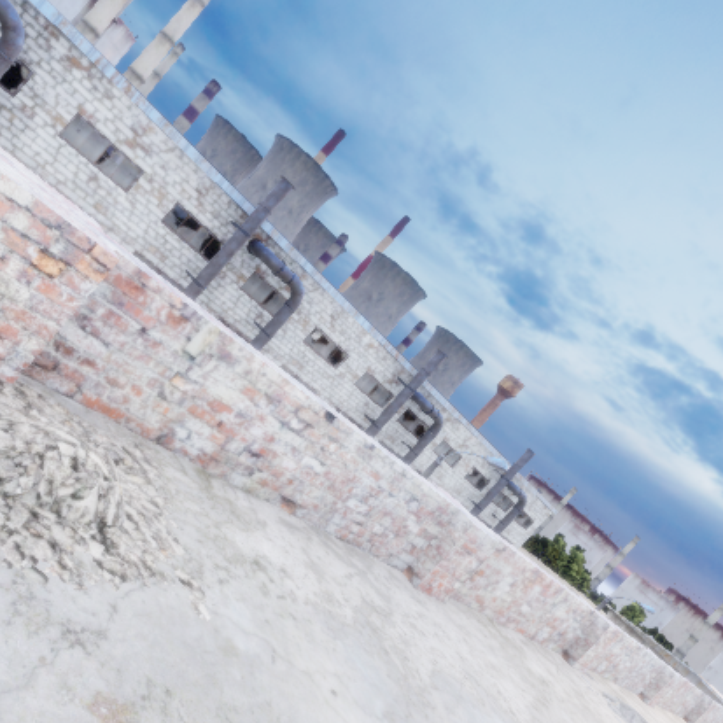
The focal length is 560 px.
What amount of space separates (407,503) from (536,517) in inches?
1816

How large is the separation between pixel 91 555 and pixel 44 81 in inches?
818

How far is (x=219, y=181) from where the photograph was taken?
71.3 ft

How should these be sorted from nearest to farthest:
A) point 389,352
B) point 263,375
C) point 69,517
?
point 69,517, point 263,375, point 389,352

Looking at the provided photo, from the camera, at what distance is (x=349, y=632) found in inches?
126

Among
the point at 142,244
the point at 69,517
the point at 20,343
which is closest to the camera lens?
the point at 69,517

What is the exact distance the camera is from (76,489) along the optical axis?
2.09 meters

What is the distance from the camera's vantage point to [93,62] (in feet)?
58.7

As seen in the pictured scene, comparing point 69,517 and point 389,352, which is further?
point 389,352

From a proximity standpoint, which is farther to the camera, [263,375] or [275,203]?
[275,203]

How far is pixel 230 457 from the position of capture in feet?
12.0

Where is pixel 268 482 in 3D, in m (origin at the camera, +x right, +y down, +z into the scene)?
(-0.68, 0.86, 3.94)

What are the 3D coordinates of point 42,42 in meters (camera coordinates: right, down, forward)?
(-10.22, -10.17, 17.18)

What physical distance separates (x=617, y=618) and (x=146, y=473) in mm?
65057

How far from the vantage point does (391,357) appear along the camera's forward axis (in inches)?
1221

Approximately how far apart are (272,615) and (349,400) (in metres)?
28.2

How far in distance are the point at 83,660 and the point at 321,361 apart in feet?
88.9

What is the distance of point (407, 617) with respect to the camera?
4.28 metres

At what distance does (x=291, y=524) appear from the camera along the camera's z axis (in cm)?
402

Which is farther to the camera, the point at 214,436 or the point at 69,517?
the point at 214,436

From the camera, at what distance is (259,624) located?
252 cm

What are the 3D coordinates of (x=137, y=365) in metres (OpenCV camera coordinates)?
(-1.26, 0.02, 3.04)

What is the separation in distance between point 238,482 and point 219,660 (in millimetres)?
1780
